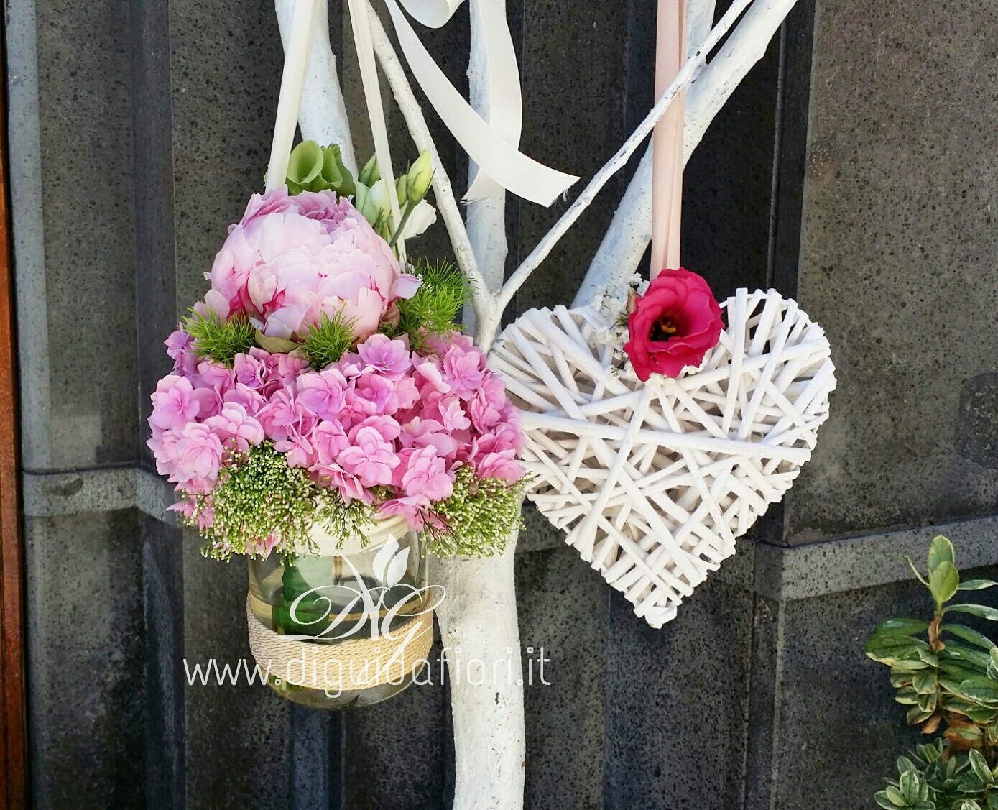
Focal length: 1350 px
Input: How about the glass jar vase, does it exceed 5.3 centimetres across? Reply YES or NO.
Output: YES
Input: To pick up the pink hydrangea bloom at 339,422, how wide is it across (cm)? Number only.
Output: 19
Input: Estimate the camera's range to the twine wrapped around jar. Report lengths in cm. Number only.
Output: 75
